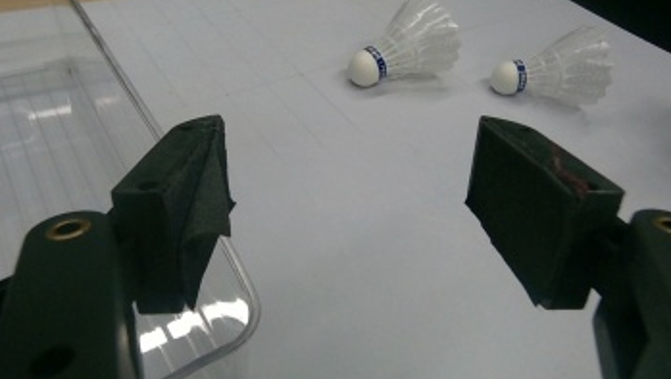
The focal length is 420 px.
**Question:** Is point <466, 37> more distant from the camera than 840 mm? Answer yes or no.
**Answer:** no

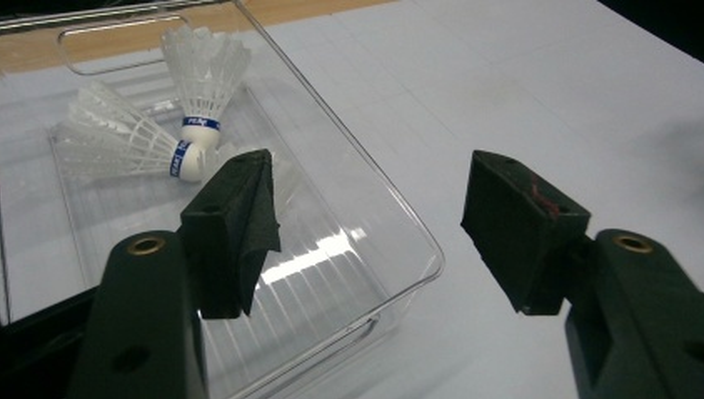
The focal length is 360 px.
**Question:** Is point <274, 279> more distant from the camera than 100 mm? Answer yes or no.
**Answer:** yes

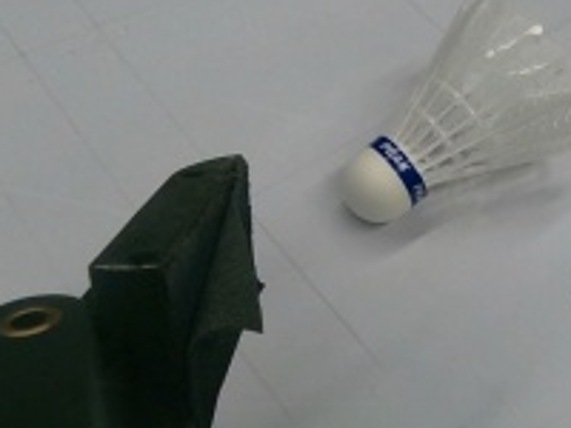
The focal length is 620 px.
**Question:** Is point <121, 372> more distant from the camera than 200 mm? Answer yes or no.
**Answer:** no

